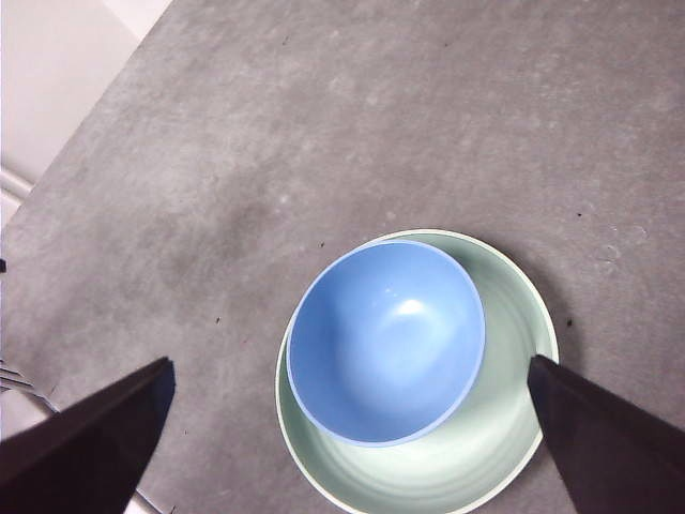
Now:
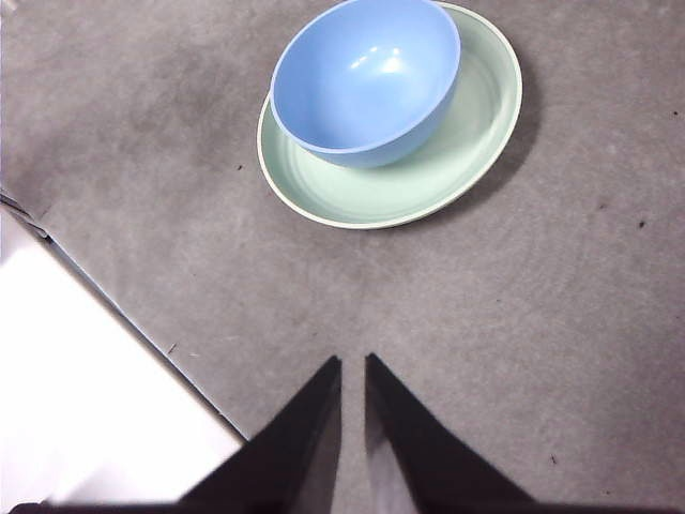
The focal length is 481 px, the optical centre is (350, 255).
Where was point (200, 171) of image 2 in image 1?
[184, 329]
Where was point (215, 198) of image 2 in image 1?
[198, 353]
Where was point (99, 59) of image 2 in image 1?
[92, 239]
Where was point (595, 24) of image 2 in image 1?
[498, 145]
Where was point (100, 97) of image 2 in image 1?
[94, 274]
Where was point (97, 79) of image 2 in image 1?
[92, 257]
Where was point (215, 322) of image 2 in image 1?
[208, 478]
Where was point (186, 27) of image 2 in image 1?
[163, 199]
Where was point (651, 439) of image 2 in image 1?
out of view
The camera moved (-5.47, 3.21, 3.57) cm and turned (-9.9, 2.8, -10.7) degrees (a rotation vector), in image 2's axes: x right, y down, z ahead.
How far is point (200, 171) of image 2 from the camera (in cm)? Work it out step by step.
Match in image 1: (184, 329)
Lens distortion: small
Corrected for the turn = (184, 329) rotated by (9.9, -2.8, 10.7) degrees = (155, 212)
Disparity in x = 155 − 200 = -45 px
Pixels from centre = 155 − 350 = -195 px
Depth = (focal length × move right − pixels from centre × move ahead) ÷ disparity = (481 × (-5.47) − (-195) × 3.57) ÷ (-45) = (-2631.07 − (-696.15)) ÷ (-45) = -1934.92 ÷ (-45) = 43.0 cm
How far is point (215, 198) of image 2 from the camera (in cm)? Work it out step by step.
Match in image 1: (198, 353)
Lens distortion: small
Corrected for the turn = (198, 353) rotated by (9.9, -2.8, 10.7) degrees = (166, 238)
Disparity in x = 166 − 215 = -49 px
Pixels from centre = 166 − 350 = -184 px
Depth = (focal length × move right − pixels from centre × move ahead) ÷ disparity = (481 × (-5.47) − (-184) × 3.57) ÷ (-49) = (-2631.07 − (-656.88)) ÷ (-49) = -1974.19 ÷ (-49) = 40.3 cm
